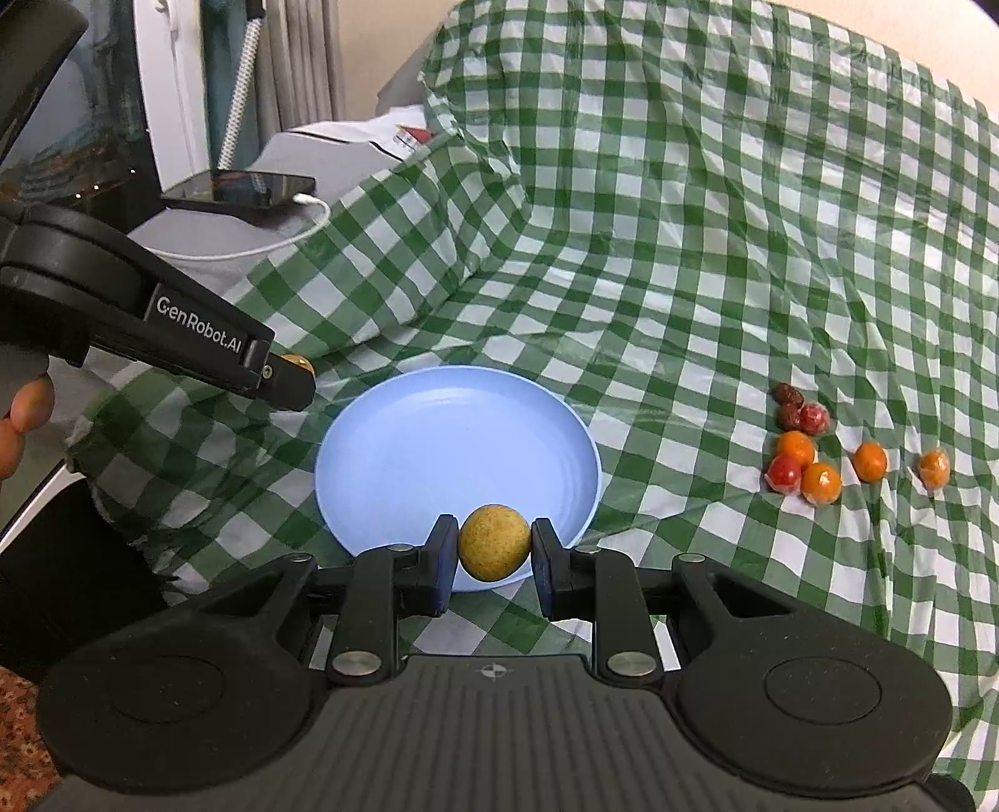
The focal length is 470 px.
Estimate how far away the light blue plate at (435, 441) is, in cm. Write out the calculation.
Actual size ≈ 20.0 cm
Edges: (316, 464), (597, 452)
Size in pixels = √((597 − 316)² + (464 − 452)²) = 281 px
Depth = focal length × actual size / size in pixels = 470 × 20.0 / 281 = 33.5 cm
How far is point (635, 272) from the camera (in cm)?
55.5
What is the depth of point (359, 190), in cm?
41.3
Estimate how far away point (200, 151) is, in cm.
75.9
